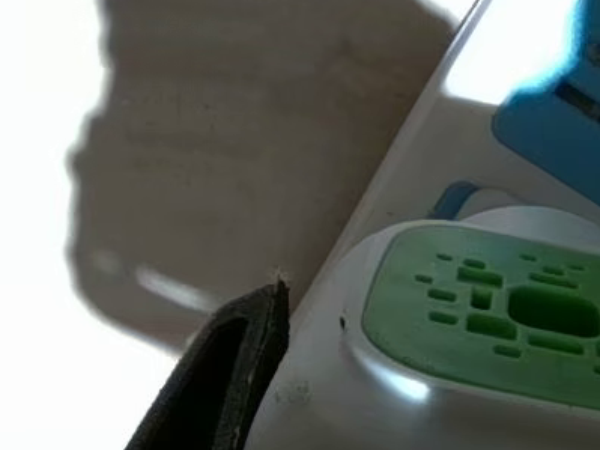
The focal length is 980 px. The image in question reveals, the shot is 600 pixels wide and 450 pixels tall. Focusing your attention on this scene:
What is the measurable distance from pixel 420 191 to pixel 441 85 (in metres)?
0.016

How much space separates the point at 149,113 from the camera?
0.182 meters

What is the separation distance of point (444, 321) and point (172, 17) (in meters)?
0.100

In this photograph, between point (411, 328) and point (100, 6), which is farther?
point (100, 6)

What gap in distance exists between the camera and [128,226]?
0.191 meters

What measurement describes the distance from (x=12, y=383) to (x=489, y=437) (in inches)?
6.22

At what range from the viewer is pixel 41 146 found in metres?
0.190

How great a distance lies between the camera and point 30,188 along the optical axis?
0.636ft

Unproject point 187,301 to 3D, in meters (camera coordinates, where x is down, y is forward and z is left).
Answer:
(0.016, 0.194, 0.021)

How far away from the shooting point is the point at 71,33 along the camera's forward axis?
0.180 meters

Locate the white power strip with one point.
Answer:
(486, 60)

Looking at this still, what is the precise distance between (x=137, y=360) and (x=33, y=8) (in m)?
0.070

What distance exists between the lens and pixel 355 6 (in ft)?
0.541

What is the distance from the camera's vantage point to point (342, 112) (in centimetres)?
17.2

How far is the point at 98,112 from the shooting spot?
0.184m

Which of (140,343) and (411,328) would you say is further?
(140,343)

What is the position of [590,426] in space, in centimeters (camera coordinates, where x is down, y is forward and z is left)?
(1.6, 7.6, -2.4)
